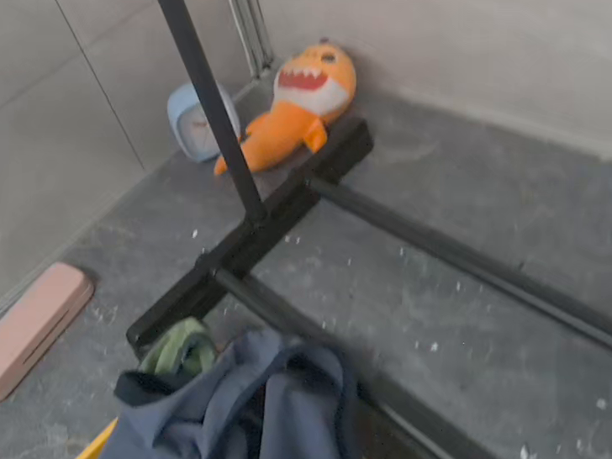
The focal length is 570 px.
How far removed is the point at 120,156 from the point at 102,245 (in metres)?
0.172

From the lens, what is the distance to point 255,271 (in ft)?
2.165

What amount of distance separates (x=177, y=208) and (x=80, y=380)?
0.242 m

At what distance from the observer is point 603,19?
57.4cm

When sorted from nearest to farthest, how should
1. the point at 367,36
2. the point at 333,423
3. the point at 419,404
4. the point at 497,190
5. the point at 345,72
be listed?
the point at 333,423
the point at 419,404
the point at 497,190
the point at 345,72
the point at 367,36

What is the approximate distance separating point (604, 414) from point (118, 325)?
49.5cm

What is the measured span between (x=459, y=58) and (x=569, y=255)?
0.915 ft

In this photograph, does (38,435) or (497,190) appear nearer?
(38,435)

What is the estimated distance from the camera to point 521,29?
0.640m

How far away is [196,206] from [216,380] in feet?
1.148

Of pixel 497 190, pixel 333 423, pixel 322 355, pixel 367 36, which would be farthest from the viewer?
pixel 367 36

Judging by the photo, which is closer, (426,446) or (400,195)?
(426,446)

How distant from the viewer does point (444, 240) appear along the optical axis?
2.020 ft

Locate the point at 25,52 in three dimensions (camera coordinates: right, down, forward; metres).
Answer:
(-0.371, -0.219, 0.711)

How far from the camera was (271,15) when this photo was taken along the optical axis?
0.925 metres

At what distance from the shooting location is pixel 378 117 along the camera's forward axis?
2.582ft

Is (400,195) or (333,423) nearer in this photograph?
(333,423)

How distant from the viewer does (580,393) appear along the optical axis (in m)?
0.490

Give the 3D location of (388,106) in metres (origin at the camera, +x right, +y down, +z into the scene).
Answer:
(0.114, -0.165, 0.796)

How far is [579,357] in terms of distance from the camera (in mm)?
509

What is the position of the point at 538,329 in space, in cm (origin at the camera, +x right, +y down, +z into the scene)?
(20.9, 8.3, 53.4)

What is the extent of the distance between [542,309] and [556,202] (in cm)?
13.5

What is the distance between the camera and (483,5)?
0.653 meters
